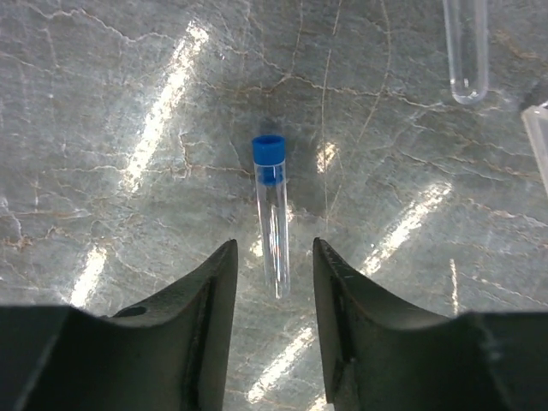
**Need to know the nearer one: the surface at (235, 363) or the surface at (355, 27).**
The surface at (355, 27)

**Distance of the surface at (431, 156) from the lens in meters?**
0.149 m

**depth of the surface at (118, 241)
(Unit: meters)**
0.160 m

